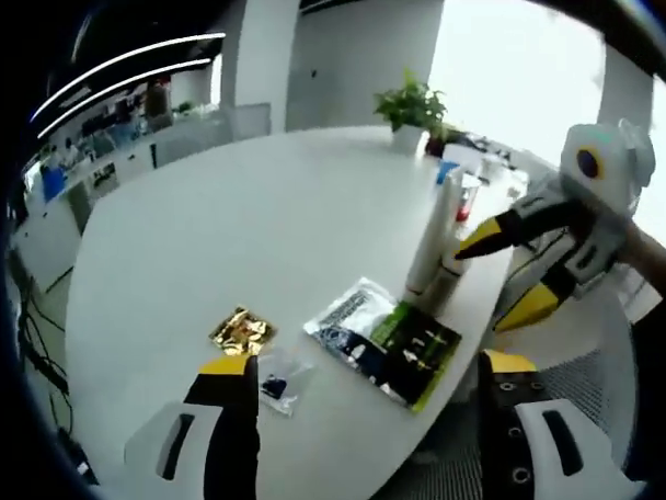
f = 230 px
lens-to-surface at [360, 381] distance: 21.0 centimeters
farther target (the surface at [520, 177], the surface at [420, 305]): the surface at [520, 177]
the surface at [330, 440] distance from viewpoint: 16.0 centimeters
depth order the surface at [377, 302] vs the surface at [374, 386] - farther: the surface at [377, 302]
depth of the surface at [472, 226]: 46.4 centimeters
